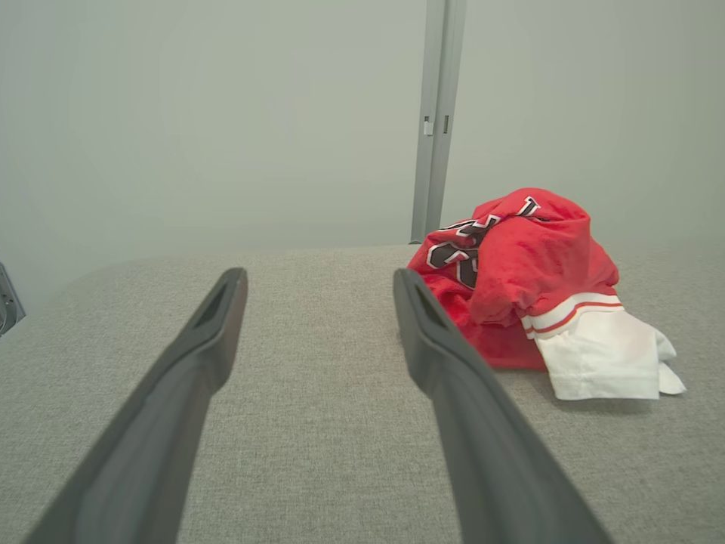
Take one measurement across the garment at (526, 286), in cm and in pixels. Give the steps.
Physical span ~ 15.5 cm
Edge pixels: (475, 208), (600, 398)
Apparent span = sqrt((600 - 475)**2 + (398 - 208)**2) = 227 px
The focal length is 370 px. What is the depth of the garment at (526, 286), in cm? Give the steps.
Distance = focal length * physical span / apparent span = 370 * 15.5 / 227 = 25.3 cm
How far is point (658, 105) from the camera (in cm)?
70.9
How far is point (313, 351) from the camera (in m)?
0.312
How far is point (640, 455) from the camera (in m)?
0.216
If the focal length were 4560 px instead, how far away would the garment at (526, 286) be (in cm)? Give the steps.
Distance = focal length * physical span / apparent span = 4560 * 15.5 / 227 = 311.4 cm
